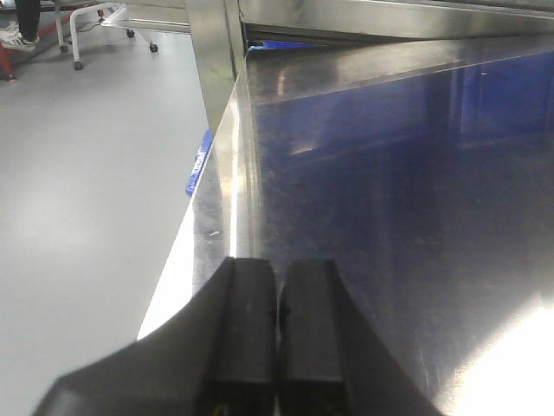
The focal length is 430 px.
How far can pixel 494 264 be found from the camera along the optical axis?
24.0 centimetres

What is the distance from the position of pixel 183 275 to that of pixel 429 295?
13.1 cm

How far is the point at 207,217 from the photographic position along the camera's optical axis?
25.6cm

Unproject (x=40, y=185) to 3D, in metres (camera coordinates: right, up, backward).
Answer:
(-0.794, 0.013, -1.539)

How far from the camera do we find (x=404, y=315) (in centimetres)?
19.3

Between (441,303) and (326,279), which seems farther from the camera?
(441,303)

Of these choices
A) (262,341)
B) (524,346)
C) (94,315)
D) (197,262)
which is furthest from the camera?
(94,315)

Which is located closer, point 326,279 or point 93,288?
point 326,279

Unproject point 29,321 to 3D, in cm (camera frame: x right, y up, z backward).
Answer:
(-75.3, -42.5, -139.5)

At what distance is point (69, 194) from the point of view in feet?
4.88

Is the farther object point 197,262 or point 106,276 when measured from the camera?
point 106,276

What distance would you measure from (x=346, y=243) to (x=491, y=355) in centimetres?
10.5

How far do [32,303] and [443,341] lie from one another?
4.947 ft

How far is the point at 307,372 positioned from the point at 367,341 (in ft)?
0.05

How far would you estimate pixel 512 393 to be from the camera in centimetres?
16.4

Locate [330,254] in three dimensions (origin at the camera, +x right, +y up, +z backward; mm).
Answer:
(38, -39, -252)

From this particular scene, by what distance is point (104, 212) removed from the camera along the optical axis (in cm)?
145.9

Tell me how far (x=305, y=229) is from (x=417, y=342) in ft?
0.34

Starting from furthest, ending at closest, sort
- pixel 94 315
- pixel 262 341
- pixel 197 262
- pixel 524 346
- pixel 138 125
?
pixel 138 125 > pixel 94 315 > pixel 197 262 > pixel 524 346 > pixel 262 341

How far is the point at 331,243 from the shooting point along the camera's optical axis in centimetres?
25.5

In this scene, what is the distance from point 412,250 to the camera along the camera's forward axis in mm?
256

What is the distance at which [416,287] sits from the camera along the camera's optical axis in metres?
0.22

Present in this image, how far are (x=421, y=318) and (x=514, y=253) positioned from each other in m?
0.10
